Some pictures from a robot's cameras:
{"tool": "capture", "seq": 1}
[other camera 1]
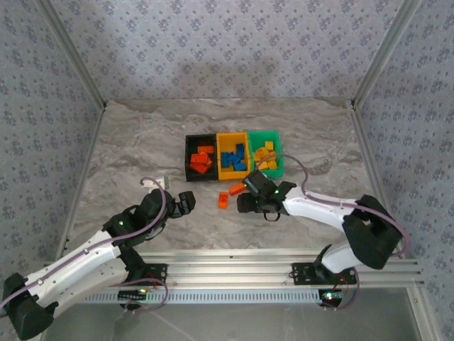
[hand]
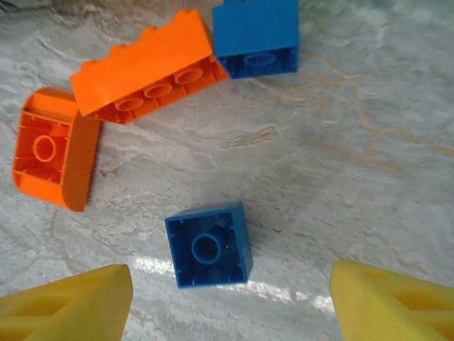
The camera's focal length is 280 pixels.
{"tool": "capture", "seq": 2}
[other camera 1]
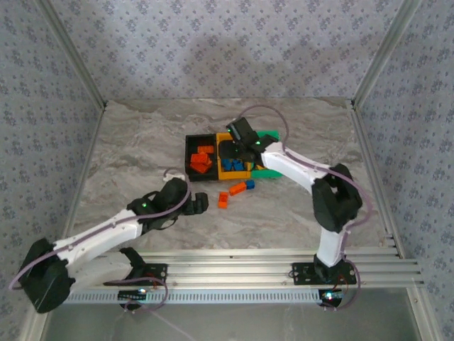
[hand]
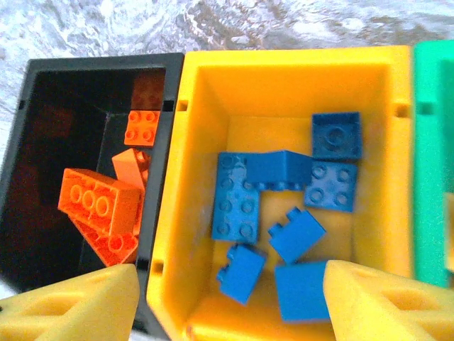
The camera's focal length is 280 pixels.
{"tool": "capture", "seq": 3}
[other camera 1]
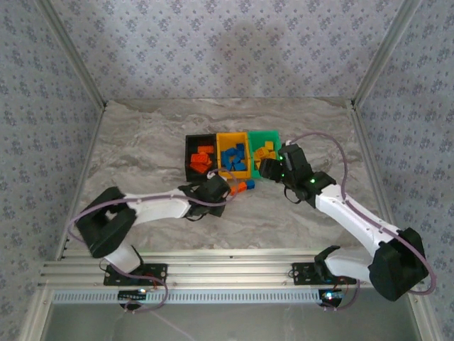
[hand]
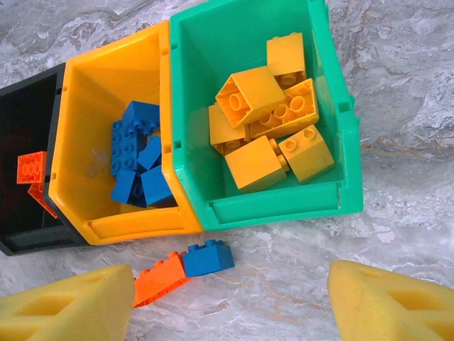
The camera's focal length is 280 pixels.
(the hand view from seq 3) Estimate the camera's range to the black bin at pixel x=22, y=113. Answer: around 33.7 centimeters
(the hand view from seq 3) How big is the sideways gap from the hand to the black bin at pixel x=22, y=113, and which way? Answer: left 25.3 centimeters
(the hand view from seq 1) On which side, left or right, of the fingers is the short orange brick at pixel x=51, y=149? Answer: left
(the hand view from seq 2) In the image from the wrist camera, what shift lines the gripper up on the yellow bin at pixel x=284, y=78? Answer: right 3.2 centimeters and up 5.2 centimeters
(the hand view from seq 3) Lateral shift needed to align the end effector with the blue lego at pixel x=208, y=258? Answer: left 1.6 centimeters
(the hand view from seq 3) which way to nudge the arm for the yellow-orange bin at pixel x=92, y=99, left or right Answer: left
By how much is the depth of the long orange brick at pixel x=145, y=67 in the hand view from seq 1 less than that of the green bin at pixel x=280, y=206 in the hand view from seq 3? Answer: 8.9 centimeters
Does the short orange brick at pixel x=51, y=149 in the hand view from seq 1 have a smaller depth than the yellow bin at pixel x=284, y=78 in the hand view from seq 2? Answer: yes
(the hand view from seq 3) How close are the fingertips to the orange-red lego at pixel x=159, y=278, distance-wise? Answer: around 15.7 centimeters
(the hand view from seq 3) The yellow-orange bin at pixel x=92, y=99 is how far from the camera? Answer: around 28.6 centimeters
